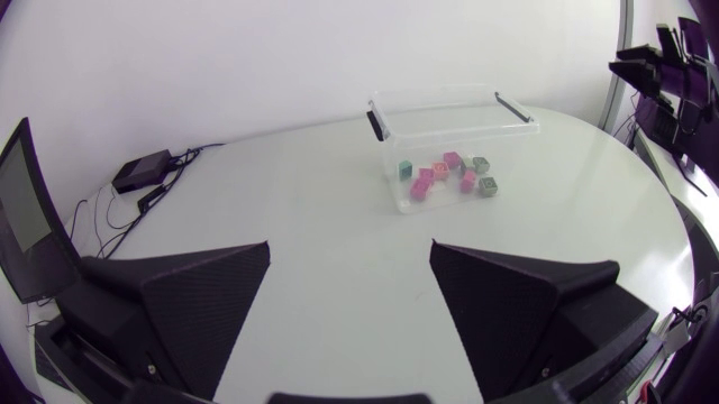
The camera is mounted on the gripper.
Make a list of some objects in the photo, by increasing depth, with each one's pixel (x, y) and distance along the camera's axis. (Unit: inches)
pink cube: [453, 159]; 14.8 in
teal cube: [404, 167]; 15.0 in
pink cube: [440, 170]; 15.4 in
teal cube: [481, 165]; 15.5 in
pink cube: [421, 186]; 16.4 in
pink cube: [467, 182]; 16.7 in
green cube: [488, 186]; 17.4 in
clear plastic box: [416, 127]; 20.1 in

